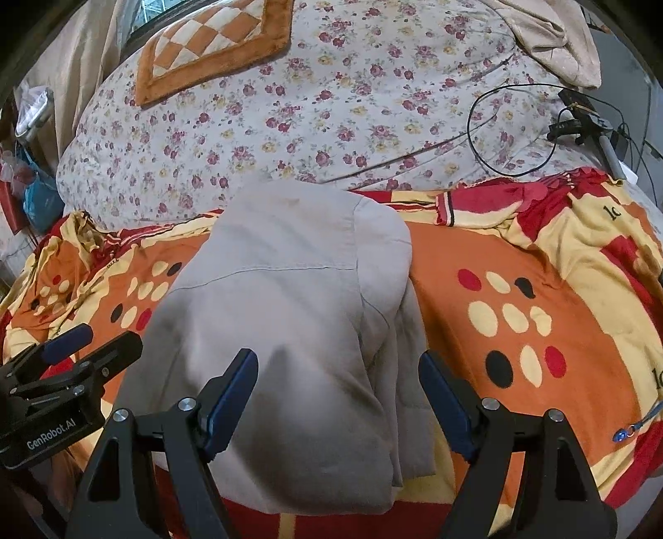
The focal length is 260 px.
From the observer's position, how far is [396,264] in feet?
0.585

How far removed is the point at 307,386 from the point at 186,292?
135 mm

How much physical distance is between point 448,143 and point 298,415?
47.0cm

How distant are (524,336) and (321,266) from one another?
20.0 centimetres

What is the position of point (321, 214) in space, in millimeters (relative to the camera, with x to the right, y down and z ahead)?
(-13, -60, 214)

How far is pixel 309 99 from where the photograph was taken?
395mm

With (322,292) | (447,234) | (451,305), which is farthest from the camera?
(447,234)

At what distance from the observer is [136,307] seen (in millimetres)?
274

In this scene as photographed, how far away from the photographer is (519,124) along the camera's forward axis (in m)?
0.344

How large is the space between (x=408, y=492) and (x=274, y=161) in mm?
485

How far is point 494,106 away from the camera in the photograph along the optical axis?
1.105 ft

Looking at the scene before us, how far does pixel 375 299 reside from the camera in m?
0.159

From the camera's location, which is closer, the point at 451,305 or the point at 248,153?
the point at 451,305

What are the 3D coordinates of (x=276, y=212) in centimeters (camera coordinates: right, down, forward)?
(-5.7, -6.6, 22.9)

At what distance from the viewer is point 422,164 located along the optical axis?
1.310 ft

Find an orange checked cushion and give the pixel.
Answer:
(207,46)

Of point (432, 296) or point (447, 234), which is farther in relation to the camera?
point (447, 234)

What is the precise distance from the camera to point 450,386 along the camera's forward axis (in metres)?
0.080
